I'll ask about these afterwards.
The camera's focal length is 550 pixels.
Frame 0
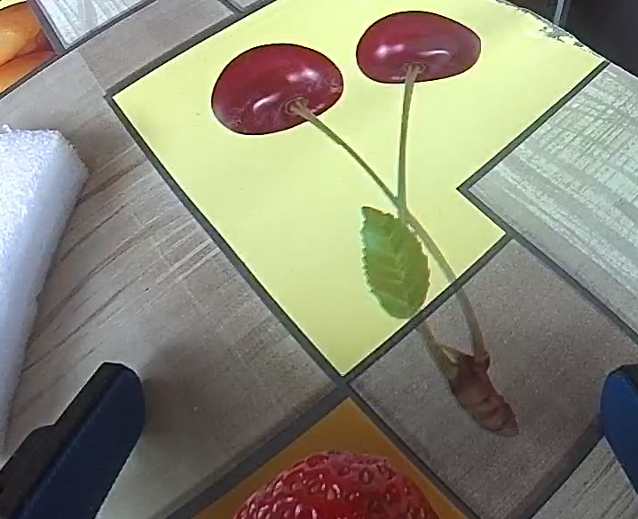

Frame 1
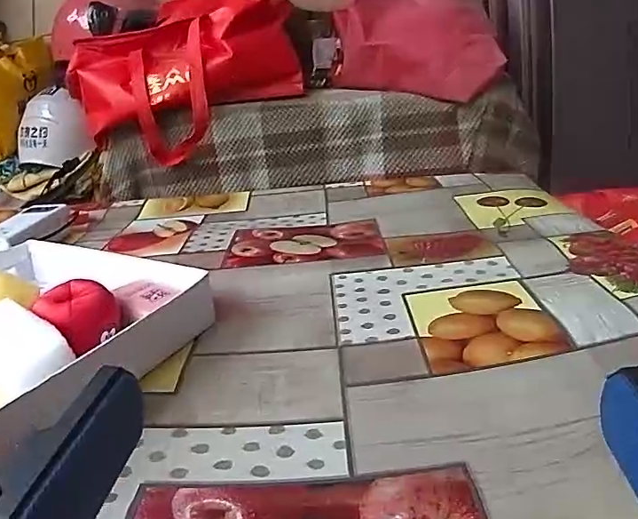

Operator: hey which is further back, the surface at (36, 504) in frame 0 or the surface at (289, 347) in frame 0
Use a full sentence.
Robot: Between the surface at (36, 504) in frame 0 and the surface at (289, 347) in frame 0, the more distant from the lens is the surface at (289, 347) in frame 0.
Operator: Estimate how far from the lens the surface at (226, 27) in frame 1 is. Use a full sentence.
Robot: The distance between the lens and the surface at (226, 27) in frame 1 is 0.804 m.
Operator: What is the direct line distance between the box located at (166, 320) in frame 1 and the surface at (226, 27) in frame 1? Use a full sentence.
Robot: The distance separating the box located at (166, 320) in frame 1 and the surface at (226, 27) in frame 1 is roughly 0.603 m.
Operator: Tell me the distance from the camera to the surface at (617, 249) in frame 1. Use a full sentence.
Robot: Relative to the camera, the surface at (617, 249) in frame 1 sits at a depth of 0.454 m.
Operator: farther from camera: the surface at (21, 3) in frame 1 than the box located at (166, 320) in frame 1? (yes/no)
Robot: yes
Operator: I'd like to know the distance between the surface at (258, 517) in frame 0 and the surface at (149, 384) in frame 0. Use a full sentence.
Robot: A straight line from the surface at (258, 517) in frame 0 to the surface at (149, 384) in frame 0 would be 0.036 m long.
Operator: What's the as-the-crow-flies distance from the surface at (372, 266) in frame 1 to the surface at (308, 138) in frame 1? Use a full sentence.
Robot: The surface at (308, 138) in frame 1 lies at a distance from the surface at (372, 266) in frame 1 of about 0.427 m.
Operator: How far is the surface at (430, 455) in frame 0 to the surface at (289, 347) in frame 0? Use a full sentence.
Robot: Measured in 3D, the distance from the surface at (430, 455) in frame 0 to the surface at (289, 347) in frame 0 is 0.036 m.
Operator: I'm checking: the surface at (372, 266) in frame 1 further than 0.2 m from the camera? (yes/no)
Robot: yes
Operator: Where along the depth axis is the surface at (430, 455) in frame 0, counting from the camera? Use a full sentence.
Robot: From the lens, the surface at (430, 455) in frame 0 is about 0.097 m away.
